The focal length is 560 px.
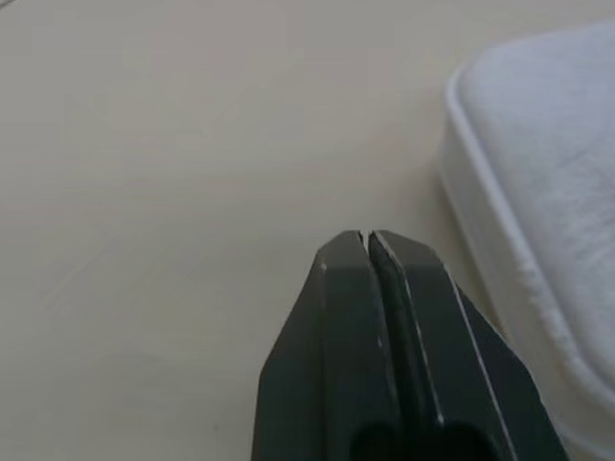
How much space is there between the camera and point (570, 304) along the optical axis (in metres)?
0.089

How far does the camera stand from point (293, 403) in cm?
6.1

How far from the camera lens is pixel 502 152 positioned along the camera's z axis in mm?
108

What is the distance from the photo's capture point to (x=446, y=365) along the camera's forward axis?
0.061 metres

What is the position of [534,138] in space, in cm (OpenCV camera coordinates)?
(4.4, -1.8, 10.7)

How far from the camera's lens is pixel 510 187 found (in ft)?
0.339

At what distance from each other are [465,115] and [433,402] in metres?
0.077

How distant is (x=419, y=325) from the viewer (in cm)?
6.5

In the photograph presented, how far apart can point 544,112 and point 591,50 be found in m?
0.022

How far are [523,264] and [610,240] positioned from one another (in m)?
0.014

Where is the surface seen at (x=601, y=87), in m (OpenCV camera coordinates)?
(0.059, -0.029, 0.112)

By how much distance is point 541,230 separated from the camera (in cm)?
9.6

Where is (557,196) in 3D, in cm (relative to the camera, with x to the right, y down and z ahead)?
(4.4, -0.6, 9.8)

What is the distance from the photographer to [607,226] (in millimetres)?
93

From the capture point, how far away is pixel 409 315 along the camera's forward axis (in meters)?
0.066

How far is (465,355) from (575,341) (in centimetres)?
3.4
